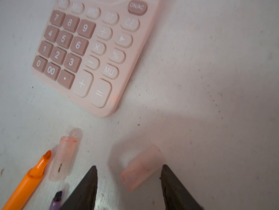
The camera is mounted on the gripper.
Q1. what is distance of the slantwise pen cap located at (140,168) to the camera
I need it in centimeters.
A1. It's 10.2 centimeters away.

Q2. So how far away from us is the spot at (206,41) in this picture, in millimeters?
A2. Somewhere near 114 millimeters.

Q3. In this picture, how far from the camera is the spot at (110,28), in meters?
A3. Estimated at 0.105 meters.

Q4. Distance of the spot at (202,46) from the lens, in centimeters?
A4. Somewhere near 11.4 centimeters.

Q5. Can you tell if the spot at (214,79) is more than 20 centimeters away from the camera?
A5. no

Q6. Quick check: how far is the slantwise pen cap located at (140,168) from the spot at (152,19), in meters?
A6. Somewhere around 0.119 meters.

